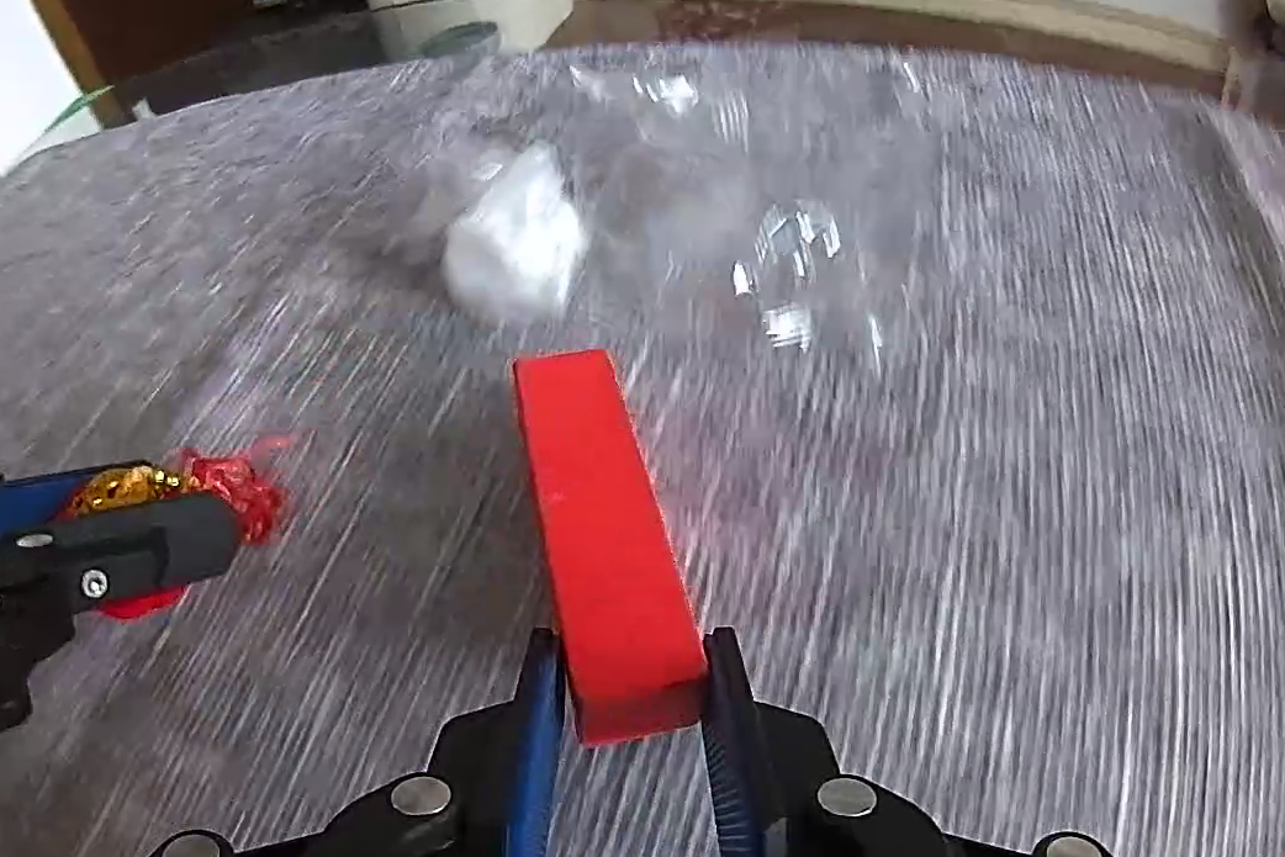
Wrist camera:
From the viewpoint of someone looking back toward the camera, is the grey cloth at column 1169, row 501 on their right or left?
Left.
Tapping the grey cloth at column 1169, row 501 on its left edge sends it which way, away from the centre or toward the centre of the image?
Away from the centre.
